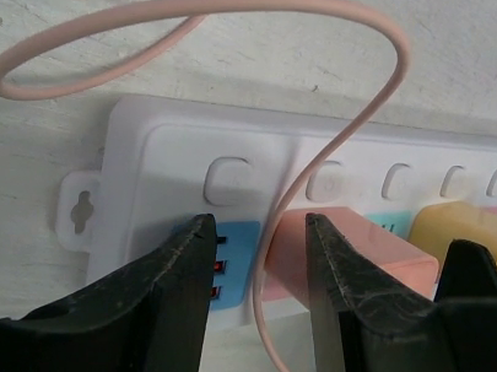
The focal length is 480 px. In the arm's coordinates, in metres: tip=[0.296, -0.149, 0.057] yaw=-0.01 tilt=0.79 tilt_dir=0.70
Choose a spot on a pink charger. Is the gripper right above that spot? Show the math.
Pink charger: at (387, 251)
Where the gripper would land: (239, 211)
Offset right in the image ≈ 0.037 m
Offset up in the image ≈ -0.013 m
Image right, in the arm's axes = (cos(yaw), sin(yaw)) = (cos(-0.01), sin(-0.01)) = (1.000, -0.010)
Image up, in the arm's axes = (-sin(yaw), cos(yaw)) = (0.010, 1.000)
Move = offset right · image right + offset up · image up = 0.037 · (1.000, -0.010) + (-0.013) · (0.010, 1.000) = (0.037, -0.013) m
Target = tip + move = (0.296, -0.149) + (0.037, -0.013) = (0.333, -0.162) m
Distance to move = √(0.037² + (-0.013)²) = 0.039 m
Lined up (within 0.02 m)? 0.039 ≥ 0.02, so no
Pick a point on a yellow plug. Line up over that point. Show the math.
Yellow plug: at (441, 224)
Where the gripper would land: (239, 211)
Offset right in the image ≈ 0.096 m
Offset up in the image ≈ -0.031 m
Image right, in the arm's axes = (cos(yaw), sin(yaw)) = (cos(-0.01), sin(-0.01)) = (1.000, -0.010)
Image up, in the arm's axes = (-sin(yaw), cos(yaw)) = (0.010, 1.000)
Move = offset right · image right + offset up · image up = 0.096 · (1.000, -0.010) + (-0.031) · (0.010, 1.000) = (0.096, -0.032) m
Target = tip + move = (0.296, -0.149) + (0.096, -0.032) = (0.392, -0.181) m
Distance to move = √(0.096² + (-0.032)²) = 0.101 m
Lined up to begin with (within 0.02 m)? 0.101 ≥ 0.02, so no
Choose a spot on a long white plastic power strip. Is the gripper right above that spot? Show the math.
Long white plastic power strip: at (182, 158)
Where the gripper would land: (239, 211)
Offset right in the image ≈ -0.018 m
Offset up in the image ≈ 0.023 m
Image right, in the arm's axes = (cos(yaw), sin(yaw)) = (cos(-0.01), sin(-0.01)) = (1.000, -0.010)
Image up, in the arm's axes = (-sin(yaw), cos(yaw)) = (0.010, 1.000)
Move = offset right · image right + offset up · image up = -0.018 · (1.000, -0.010) + 0.023 · (0.010, 1.000) = (-0.018, 0.023) m
Target = tip + move = (0.296, -0.149) + (-0.018, 0.023) = (0.278, -0.126) m
Distance to move = √((-0.018)² + 0.023²) = 0.029 m
Lined up (within 0.02 m)? 0.029 ≥ 0.02, so no
